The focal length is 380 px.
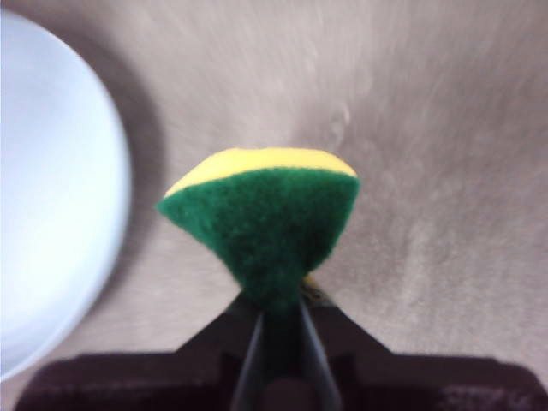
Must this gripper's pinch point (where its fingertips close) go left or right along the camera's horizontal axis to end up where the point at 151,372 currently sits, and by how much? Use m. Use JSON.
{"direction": "left", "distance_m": 0.018}

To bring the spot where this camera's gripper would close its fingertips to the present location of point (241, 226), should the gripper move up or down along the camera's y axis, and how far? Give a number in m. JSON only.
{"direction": "up", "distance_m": 0.020}

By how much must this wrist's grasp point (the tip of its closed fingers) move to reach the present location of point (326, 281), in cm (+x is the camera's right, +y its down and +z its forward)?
(2.4, 1.4, 6.7)

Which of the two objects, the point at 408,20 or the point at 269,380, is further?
the point at 408,20

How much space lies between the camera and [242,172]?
0.105m

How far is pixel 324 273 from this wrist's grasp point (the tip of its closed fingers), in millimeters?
72

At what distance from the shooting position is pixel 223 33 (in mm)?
220

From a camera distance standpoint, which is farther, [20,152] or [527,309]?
[20,152]

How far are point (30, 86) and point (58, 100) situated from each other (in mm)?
20

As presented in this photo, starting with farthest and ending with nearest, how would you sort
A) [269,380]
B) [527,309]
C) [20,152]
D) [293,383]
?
[20,152]
[527,309]
[269,380]
[293,383]

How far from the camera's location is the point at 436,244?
0.654 ft

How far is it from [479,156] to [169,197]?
163mm

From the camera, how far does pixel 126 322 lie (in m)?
0.211

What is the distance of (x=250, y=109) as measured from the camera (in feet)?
0.702

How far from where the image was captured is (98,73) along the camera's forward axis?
0.224m

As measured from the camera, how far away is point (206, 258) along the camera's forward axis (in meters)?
0.210

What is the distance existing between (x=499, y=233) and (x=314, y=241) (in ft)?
0.446

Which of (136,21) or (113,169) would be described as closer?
(113,169)

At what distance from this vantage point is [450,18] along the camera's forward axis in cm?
21.1

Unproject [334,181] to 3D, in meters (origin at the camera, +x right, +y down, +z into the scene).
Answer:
(0.015, -0.007, 0.107)

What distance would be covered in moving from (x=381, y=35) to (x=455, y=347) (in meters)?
0.168

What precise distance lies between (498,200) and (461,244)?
0.029 metres

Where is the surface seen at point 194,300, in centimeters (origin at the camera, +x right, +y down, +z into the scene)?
(-4.6, 5.2, 20.8)

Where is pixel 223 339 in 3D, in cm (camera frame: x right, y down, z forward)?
(-1.2, 2.9, 8.4)

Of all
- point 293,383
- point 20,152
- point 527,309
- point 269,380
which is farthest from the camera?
point 20,152

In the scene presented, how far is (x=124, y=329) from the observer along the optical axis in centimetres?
21.0

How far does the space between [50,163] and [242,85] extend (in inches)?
4.53
